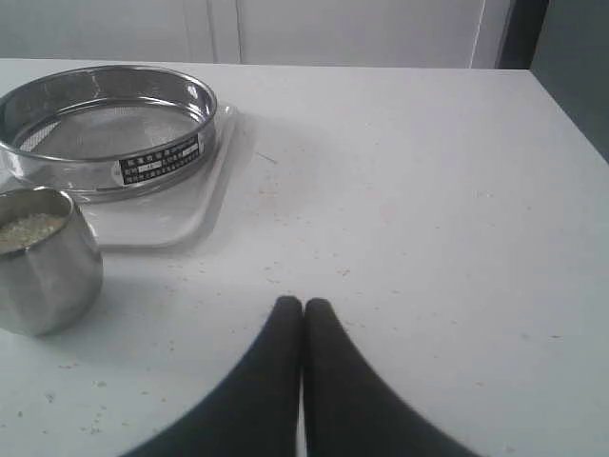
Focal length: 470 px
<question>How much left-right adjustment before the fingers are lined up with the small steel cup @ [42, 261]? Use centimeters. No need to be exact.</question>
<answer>Best guess: 15 centimeters to the left.</answer>
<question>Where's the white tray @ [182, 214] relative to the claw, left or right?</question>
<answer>It's left for the white tray @ [182, 214].</answer>
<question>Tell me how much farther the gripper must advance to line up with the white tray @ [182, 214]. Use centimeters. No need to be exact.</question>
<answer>29 centimeters forward.</answer>
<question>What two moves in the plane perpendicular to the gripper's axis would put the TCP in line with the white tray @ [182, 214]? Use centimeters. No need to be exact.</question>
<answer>It's 10 centimeters to the left and 8 centimeters down.</answer>
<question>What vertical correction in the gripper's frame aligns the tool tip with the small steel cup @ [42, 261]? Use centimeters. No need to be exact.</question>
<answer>It's 5 centimeters down in the gripper's frame.</answer>
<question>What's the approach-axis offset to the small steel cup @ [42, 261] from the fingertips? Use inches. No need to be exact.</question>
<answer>It's 6 inches.</answer>
